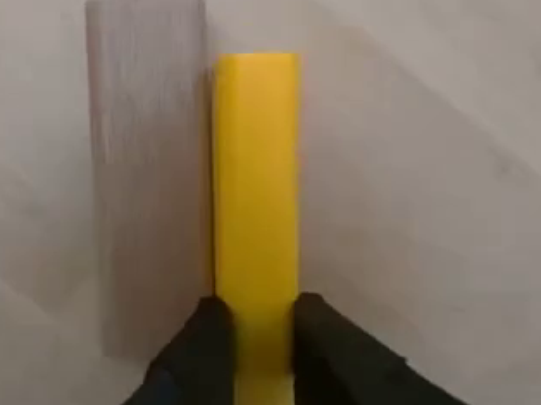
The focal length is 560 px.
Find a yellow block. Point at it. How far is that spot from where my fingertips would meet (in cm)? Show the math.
Where the fingertips would meet: at (255, 324), depth ≈ 10.9 cm
Yellow block: at (254, 76), depth ≈ 10.6 cm
Forward = object depth − fingertip depth = 10.6 − 10.9 = -0.3 cm
Right of the fingertips ≈ 0.0 cm
Down from the fingertips ≈ -4.8 cm
Distance = √(forward² + right² + down²) = √((-0.3)² + 0.0² + (-4.8)²) = 4.8 cm
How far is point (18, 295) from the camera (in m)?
0.13
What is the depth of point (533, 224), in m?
0.14
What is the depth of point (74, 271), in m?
0.13
